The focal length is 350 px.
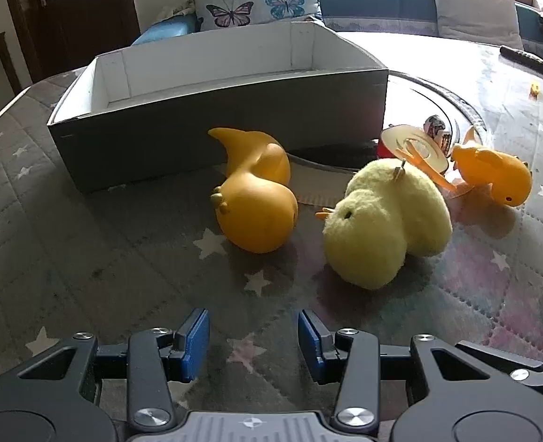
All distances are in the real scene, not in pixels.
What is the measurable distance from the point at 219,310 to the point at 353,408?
135mm

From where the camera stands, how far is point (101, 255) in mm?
224

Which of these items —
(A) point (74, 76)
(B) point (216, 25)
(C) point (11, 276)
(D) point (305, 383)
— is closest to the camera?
(D) point (305, 383)

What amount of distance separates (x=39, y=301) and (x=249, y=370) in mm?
152

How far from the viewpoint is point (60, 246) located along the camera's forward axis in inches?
9.14

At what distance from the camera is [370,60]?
0.282 metres

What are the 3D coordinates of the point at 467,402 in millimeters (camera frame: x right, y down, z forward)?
(43, 38, 59)

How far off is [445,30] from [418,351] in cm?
217.0

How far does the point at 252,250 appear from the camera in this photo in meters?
0.199

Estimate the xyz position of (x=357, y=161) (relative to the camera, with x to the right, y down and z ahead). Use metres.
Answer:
(0.074, -0.051, 0.292)

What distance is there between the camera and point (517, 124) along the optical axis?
336mm

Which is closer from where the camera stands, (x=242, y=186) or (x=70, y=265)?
(x=242, y=186)

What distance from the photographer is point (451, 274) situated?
0.196 m

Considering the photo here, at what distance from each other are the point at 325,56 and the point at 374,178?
261 mm

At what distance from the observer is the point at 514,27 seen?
1.496 meters

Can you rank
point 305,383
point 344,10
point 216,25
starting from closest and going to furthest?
point 305,383 → point 216,25 → point 344,10

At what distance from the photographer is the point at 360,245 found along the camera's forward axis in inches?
6.73

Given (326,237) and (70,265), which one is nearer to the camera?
(326,237)

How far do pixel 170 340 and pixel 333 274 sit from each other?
0.387 ft

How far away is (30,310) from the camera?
19.0cm

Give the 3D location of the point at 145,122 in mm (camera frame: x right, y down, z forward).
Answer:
(-93, -74, 241)

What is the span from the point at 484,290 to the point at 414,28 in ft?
6.678

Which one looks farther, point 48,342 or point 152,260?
point 152,260
